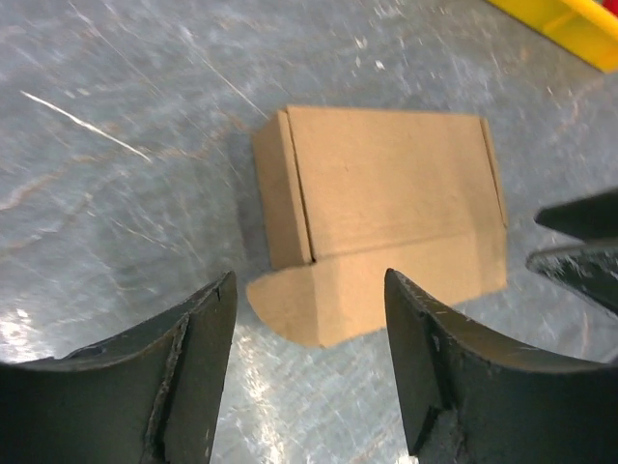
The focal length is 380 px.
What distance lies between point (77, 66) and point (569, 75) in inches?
21.68

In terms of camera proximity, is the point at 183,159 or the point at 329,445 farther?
the point at 329,445

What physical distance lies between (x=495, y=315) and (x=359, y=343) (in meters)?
0.16

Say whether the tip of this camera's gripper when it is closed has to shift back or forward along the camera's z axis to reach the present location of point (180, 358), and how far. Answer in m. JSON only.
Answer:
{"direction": "back", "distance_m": 0.063}

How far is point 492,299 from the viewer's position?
0.36m

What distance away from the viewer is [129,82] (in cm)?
22.6

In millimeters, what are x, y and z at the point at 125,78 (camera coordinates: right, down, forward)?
(-114, -92, 225)

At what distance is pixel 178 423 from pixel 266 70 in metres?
0.25

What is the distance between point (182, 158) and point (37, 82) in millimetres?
83

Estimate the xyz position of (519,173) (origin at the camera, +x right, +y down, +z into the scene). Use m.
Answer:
(0.219, -0.064, 0.405)

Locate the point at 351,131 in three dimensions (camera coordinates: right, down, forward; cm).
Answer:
(2.2, -6.3, 23.6)

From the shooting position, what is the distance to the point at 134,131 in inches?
8.82

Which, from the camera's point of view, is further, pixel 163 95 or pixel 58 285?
pixel 163 95

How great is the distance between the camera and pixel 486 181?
0.955 ft

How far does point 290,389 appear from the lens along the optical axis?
0.823 feet

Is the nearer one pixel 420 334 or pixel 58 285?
pixel 420 334

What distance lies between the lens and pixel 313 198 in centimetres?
21.6

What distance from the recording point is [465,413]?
69mm

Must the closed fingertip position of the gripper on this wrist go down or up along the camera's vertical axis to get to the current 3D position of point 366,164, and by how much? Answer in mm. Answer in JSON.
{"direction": "up", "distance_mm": 62}

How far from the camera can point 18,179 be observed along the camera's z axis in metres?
0.19

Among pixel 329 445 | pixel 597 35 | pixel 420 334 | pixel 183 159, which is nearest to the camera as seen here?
pixel 420 334

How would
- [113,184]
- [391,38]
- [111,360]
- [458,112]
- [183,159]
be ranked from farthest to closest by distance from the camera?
1. [458,112]
2. [391,38]
3. [183,159]
4. [113,184]
5. [111,360]

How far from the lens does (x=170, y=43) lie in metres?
0.24

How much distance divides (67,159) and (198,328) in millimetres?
163

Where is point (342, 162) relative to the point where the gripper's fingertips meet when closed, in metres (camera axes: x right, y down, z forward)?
(0.019, -0.062, 0.080)

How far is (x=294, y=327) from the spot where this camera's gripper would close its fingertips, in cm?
7.0

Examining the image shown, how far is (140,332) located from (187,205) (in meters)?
0.15
